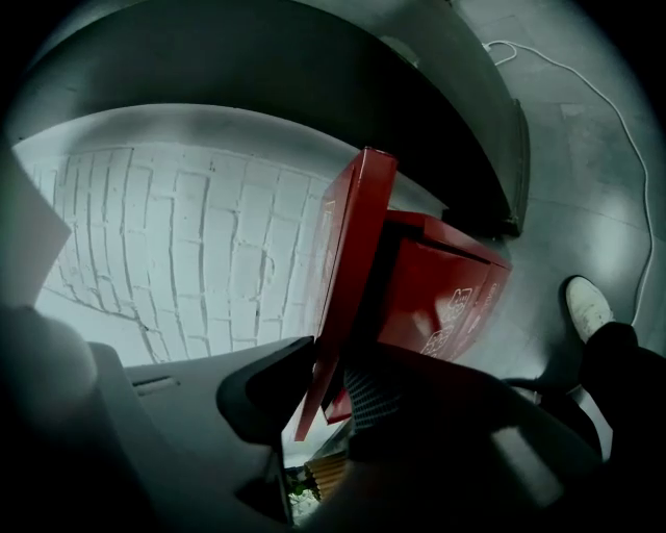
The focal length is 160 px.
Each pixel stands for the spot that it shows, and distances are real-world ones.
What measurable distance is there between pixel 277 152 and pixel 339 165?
0.396 ft

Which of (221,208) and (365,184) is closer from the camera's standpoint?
(365,184)

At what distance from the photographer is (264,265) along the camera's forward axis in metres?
0.313

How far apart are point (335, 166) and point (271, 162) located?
0.402ft

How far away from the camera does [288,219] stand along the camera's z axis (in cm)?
29.9

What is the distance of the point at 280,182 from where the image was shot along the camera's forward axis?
26.7cm

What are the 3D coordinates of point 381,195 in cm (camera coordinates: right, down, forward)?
(2.4, -3.4, 7.2)

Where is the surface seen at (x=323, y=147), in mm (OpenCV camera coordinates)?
(-18, -219, 253)

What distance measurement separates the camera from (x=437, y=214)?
44.9cm

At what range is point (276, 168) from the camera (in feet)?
0.829

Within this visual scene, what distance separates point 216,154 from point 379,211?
0.308 m

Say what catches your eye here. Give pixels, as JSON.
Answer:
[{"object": "white shoe", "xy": [587, 307]}]

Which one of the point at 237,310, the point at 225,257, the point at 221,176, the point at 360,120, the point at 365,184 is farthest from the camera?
the point at 237,310

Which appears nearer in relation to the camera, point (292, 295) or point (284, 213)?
point (284, 213)

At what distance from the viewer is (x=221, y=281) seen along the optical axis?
28.6 cm

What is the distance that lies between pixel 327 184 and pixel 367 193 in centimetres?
26.2

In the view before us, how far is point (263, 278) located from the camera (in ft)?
1.053

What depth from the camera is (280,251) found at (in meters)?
0.315
